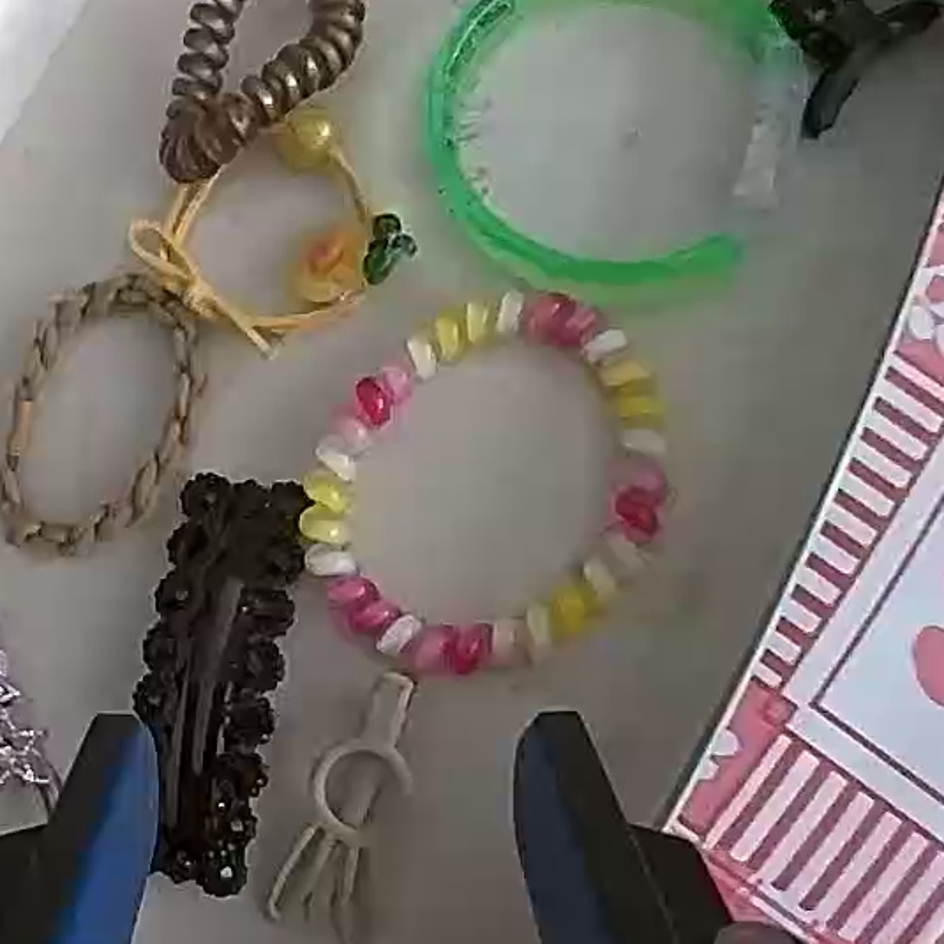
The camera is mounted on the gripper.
Is the black beaded hair clip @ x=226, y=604 lost if only the left half of the frame is kept? no
To slip past the black beaded hair clip without contact, should the gripper travel along the left or right part of the frame? right
